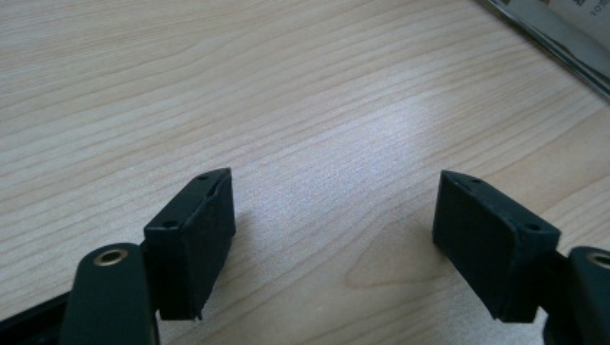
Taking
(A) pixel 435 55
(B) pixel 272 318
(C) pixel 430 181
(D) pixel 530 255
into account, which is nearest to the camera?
(D) pixel 530 255

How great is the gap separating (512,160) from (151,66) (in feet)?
0.523

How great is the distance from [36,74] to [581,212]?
230 mm

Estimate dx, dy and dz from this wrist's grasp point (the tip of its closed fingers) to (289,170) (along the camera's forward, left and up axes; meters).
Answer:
(0.004, 0.015, 0.008)

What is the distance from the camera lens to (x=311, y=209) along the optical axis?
11.0cm

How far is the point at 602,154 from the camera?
0.122 m

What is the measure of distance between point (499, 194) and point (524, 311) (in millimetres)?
26

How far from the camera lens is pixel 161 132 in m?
0.125

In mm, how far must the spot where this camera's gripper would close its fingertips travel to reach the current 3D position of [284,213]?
19

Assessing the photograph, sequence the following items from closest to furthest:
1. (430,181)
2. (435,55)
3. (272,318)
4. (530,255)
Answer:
(530,255) < (272,318) < (430,181) < (435,55)

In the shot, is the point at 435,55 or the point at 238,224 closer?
the point at 238,224

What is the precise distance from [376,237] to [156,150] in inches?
3.49

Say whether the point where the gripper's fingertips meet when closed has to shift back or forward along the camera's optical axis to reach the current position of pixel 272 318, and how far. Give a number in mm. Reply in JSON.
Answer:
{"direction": "back", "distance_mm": 21}

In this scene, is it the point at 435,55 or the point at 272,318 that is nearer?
the point at 272,318

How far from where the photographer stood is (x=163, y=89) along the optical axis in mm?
136

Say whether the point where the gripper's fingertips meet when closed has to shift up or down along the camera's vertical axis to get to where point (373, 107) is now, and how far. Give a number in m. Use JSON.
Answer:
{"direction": "up", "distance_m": 0.035}

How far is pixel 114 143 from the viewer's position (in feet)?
0.401

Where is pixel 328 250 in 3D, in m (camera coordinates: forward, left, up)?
(0.103, -0.008, -0.026)

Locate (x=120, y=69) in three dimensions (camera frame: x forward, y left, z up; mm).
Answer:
(142, 85, 47)

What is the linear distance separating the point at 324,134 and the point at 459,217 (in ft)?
0.203

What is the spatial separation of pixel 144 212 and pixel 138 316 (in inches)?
2.67

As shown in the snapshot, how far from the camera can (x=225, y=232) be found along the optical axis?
0.276 feet

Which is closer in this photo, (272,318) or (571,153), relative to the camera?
(272,318)

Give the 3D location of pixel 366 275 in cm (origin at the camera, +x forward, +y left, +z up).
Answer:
(9.9, -1.9, -3.3)

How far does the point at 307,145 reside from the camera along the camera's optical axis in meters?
0.123

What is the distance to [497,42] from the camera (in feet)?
0.507

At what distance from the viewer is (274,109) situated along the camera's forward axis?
131 millimetres
